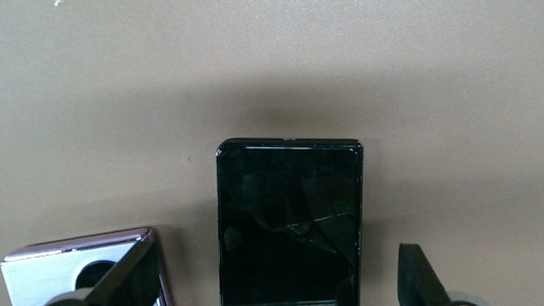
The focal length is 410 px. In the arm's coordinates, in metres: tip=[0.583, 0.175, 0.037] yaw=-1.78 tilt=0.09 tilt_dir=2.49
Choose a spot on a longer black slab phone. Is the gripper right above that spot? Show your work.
Longer black slab phone: at (288, 192)
Where the gripper would land: (286, 215)
Offset right in the image ~ 0.002 m
Offset up in the image ~ 0.011 m
Image right, in the arm's axes = (cos(yaw), sin(yaw)) = (cos(-1.78), sin(-1.78)) = (-0.208, -0.978)
Image up, in the arm's axes = (-sin(yaw), cos(yaw)) = (0.978, -0.208)
Move = offset right * image right + offset up * image up = 0.002 * (-0.208, -0.978) + 0.011 * (0.978, -0.208) = (0.010, -0.004) m
Goal = tip + move = (0.583, 0.175) + (0.010, -0.004) = (0.593, 0.171) m
Length of the move = sqrt(0.010**2 + (-0.004)**2) = 0.011 m
Lined up (within 0.02 m)? 0.011 < 0.02, so yes
